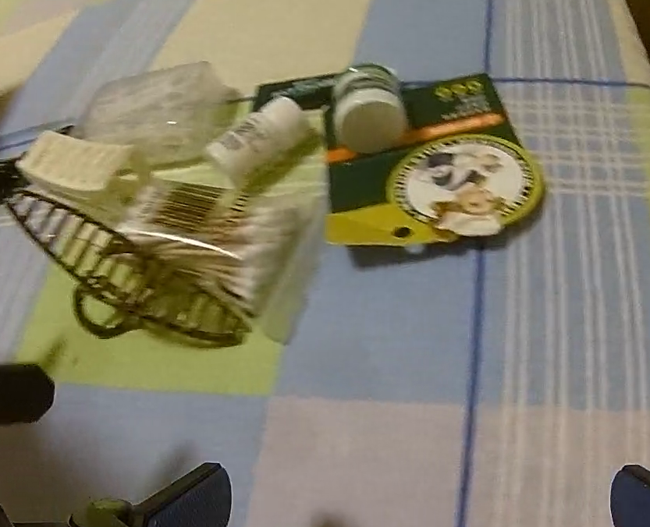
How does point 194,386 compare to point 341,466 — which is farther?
point 194,386

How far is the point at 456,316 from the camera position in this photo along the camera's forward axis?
0.220 m

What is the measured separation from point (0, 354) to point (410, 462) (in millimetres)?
224

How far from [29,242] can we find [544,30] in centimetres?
32.4

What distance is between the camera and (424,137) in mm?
275

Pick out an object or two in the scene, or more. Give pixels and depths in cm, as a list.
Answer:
- card pack [435,173]: 25.8 cm

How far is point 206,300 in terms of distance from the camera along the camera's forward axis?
0.247 metres

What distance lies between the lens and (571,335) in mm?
203

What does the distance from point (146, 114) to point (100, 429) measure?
6.88 inches

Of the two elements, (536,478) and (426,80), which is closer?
(536,478)

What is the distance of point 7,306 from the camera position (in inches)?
11.61

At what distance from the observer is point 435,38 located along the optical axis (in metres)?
0.319

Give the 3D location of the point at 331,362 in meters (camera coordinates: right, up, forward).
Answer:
(0.002, -0.038, 0.223)

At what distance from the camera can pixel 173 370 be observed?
241 mm

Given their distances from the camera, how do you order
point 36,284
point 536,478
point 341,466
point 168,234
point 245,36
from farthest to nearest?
point 245,36
point 36,284
point 168,234
point 341,466
point 536,478

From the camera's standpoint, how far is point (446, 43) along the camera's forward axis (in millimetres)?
315

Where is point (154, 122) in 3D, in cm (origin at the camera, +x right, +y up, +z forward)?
(-9.7, 8.0, 31.2)

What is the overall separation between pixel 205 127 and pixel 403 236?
0.459ft
